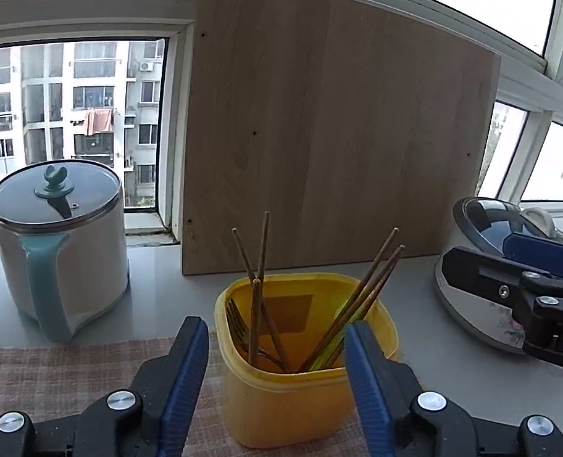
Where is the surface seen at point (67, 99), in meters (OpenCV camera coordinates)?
(-0.313, -0.191, 0.473)

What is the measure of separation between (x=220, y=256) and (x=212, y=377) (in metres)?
0.193

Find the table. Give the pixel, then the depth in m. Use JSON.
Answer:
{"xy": [507, 398], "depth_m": 0.415}

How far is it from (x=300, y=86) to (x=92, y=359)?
1.385ft

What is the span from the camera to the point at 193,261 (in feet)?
1.723

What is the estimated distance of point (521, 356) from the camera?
49.1cm

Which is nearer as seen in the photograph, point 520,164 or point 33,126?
point 33,126

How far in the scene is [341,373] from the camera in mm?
256

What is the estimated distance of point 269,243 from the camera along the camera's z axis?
1.835ft

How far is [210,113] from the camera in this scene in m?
0.451

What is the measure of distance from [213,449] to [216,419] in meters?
0.036

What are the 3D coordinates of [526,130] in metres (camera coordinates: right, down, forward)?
(0.667, -0.267, 0.854)

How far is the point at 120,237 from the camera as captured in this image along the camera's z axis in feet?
1.378

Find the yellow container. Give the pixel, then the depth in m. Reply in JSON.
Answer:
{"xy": [291, 398], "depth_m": 0.260}

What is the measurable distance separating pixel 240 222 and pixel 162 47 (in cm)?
27.9

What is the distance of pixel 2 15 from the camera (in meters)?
0.315

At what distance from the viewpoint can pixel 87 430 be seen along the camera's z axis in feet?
0.200

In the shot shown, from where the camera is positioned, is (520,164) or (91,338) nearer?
(91,338)

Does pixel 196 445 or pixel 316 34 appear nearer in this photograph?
pixel 196 445
